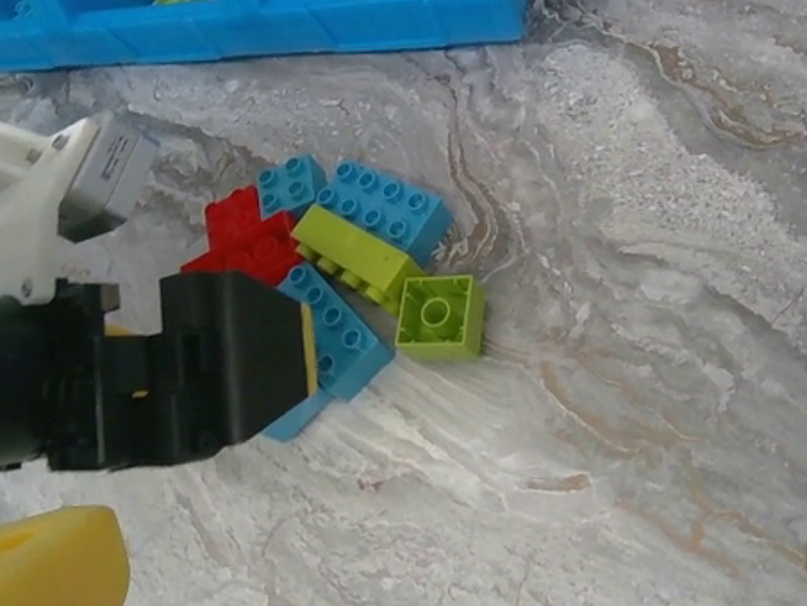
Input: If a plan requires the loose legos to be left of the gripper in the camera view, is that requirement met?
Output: yes
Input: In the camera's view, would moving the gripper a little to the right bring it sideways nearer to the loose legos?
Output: no
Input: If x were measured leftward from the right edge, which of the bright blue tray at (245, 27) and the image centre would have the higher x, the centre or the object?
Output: the object
